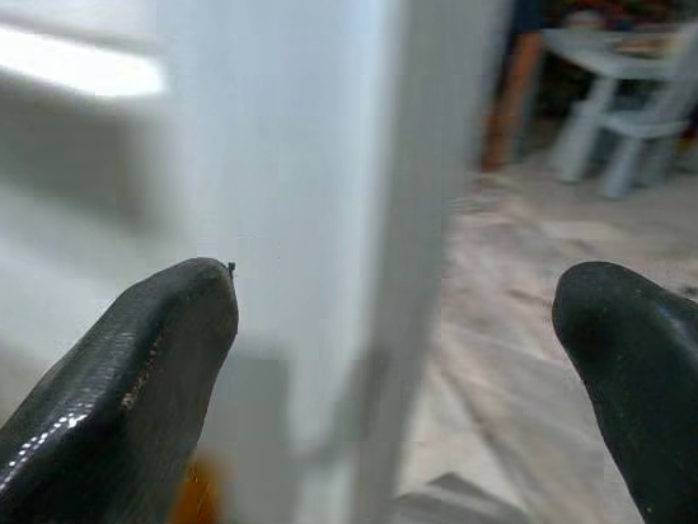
The photo places the point at (216,284) at a depth of 0.089 meters.
In the comparison between the point at (132,415) and the point at (586,274), the closer to the camera is the point at (132,415).
Comparing the point at (193,304) with the point at (500,420), the nearer to the camera is the point at (193,304).
The distance separating the point at (586,274) and the point at (500,420) is roughly 1.005 meters.
The camera is separated from the point at (127,359) by 0.064 meters.
